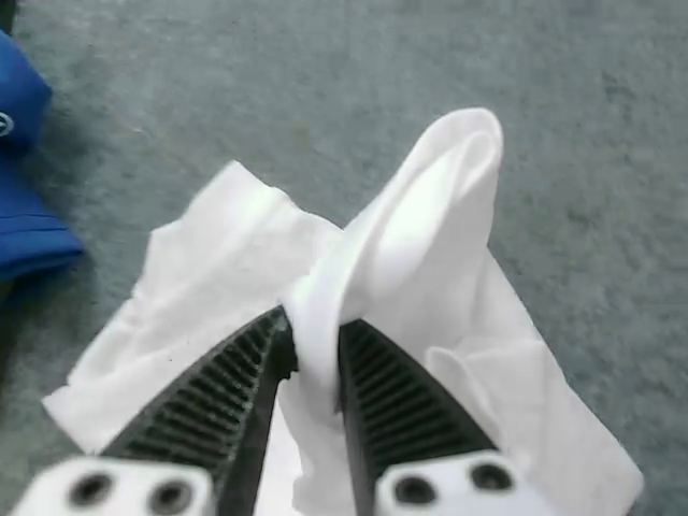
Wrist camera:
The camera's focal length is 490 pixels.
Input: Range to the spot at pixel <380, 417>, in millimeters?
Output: 94 millimeters
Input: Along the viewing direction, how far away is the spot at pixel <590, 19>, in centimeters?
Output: 22.1 centimeters
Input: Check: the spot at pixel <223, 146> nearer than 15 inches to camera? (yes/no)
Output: yes
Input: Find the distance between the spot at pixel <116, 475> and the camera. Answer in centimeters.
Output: 7.3 centimeters
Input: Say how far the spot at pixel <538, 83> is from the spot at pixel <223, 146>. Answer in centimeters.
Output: 14.2 centimeters
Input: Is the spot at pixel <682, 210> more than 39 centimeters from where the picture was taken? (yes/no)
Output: no
